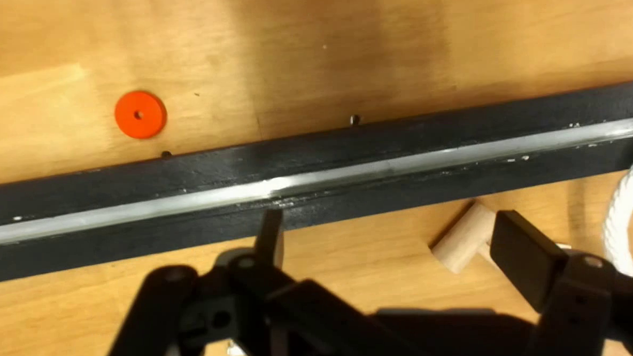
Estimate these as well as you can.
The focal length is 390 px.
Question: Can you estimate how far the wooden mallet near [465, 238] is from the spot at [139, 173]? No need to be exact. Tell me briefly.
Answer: approx 11 inches

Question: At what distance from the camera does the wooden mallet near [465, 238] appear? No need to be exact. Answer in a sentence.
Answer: It's 14 inches away.

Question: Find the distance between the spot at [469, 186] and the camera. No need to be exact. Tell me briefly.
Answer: Maybe 12 inches.

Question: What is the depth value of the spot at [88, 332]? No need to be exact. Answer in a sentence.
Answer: It's 14 inches away.

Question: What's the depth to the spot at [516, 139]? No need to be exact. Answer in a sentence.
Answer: The depth is 12 inches.

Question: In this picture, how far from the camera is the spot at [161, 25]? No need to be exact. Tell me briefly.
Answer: Around 12 inches.

